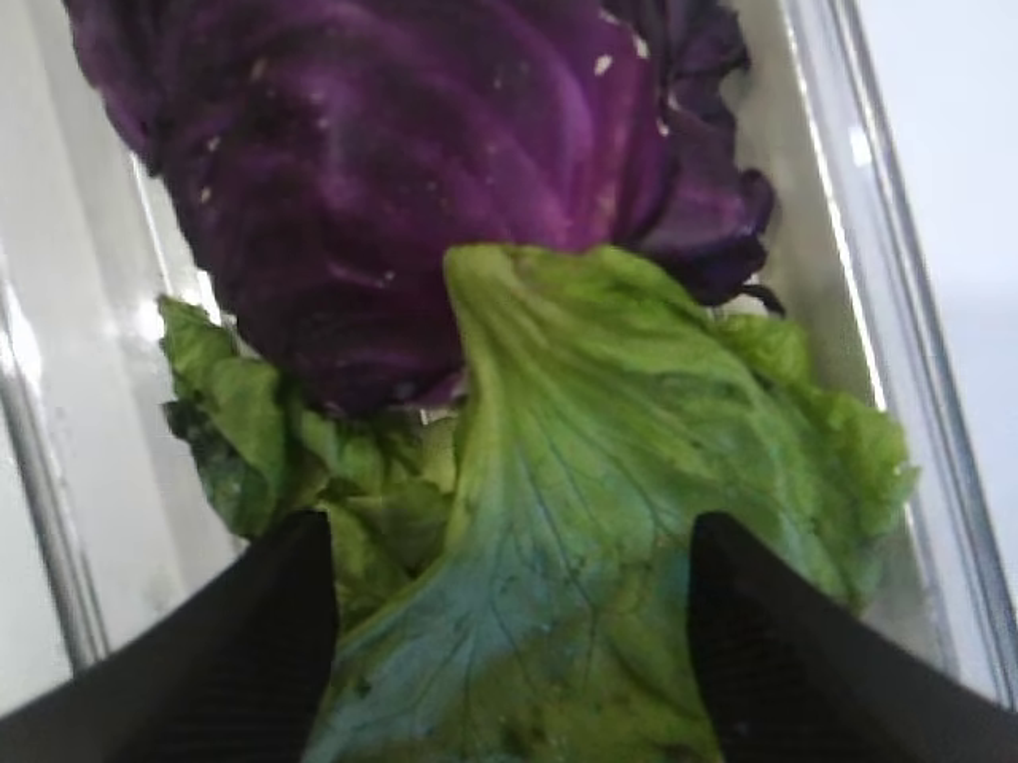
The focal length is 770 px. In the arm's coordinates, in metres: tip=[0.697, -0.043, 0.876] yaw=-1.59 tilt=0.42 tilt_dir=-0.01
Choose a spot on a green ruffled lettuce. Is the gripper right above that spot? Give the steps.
Green ruffled lettuce: pixel (637, 477)
Where the gripper would land: (512, 554)
Error right in the image ≈ 0.022 m
Error up in the image ≈ 0.012 m
Image right, in the arm's axes = (cos(yaw), sin(yaw)) = (cos(-1.59), sin(-1.59)) = (-0.019, -1.000)
Image up, in the arm's axes = (-sin(yaw), cos(yaw)) = (1.000, -0.019)
Move = error right * image right + error up * image up = 0.022 * (-0.019, -1.000) + 0.012 * (1.000, -0.019) = (0.012, -0.022) m
New position = tip + move = (0.697, -0.043) + (0.012, -0.022) = (0.709, -0.065) m
Length of the move = sqrt(0.012^2 + (-0.022)^2) = 0.025 m
Lined up (within 0.02 m)? 0.025 >= 0.02, so no
